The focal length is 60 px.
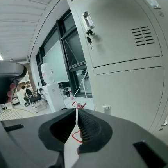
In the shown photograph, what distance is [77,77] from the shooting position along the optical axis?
149.4 centimetres

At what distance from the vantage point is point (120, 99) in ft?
0.72

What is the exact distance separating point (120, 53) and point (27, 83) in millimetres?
4884

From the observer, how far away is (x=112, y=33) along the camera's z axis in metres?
0.16

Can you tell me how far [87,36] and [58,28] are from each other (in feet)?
5.41

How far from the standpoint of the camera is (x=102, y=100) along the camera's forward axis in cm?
27.0

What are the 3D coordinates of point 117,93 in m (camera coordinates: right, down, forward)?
(0.132, 0.038, 0.220)

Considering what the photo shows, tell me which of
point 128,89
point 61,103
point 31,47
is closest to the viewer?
point 128,89

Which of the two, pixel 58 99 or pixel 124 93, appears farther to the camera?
pixel 58 99

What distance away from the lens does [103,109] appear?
0.908 ft

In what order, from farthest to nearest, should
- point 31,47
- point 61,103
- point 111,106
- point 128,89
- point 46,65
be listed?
point 31,47
point 61,103
point 46,65
point 111,106
point 128,89

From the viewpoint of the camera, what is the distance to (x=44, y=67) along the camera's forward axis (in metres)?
1.07

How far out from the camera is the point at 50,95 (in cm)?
111.0

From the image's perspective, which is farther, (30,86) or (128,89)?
(30,86)

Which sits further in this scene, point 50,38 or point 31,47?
point 31,47

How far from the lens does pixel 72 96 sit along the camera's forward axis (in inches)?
55.18

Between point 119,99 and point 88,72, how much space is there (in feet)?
0.58

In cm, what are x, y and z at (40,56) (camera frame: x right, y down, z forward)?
(-201.1, -129.2, 217.3)

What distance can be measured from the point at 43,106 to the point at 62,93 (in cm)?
123.6

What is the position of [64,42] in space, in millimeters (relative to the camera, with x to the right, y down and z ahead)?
(-444, -1029, 1196)

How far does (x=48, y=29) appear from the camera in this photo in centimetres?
128.1

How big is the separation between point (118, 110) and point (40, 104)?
2870 millimetres

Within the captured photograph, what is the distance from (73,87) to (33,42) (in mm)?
2693
